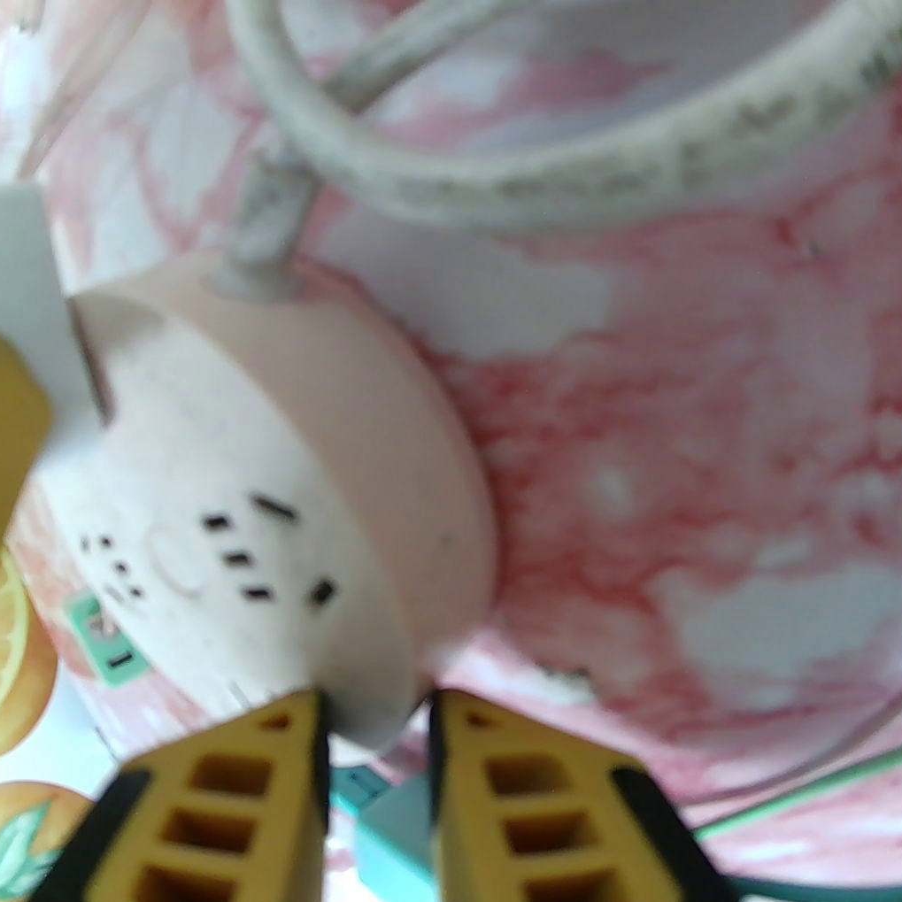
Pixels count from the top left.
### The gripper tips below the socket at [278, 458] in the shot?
yes

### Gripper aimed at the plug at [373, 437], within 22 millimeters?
no

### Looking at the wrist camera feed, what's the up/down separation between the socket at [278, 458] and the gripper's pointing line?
up: 49 millimeters

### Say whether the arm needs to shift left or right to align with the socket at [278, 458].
left

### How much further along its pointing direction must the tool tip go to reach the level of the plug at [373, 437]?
8 millimeters

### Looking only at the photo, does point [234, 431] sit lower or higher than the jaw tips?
higher

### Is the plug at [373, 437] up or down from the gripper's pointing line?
up

